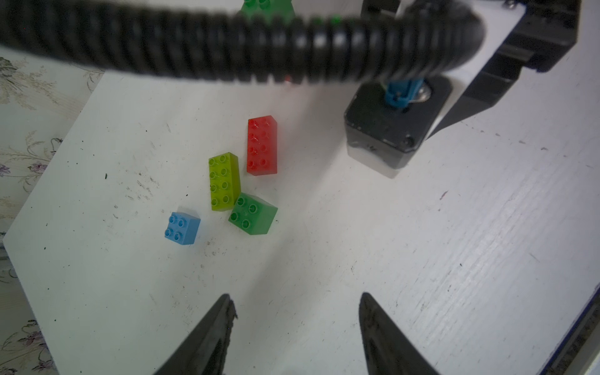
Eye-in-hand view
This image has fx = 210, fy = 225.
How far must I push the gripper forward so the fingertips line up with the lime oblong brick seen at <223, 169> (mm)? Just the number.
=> 175
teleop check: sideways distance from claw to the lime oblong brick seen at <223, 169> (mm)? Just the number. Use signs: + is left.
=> 89
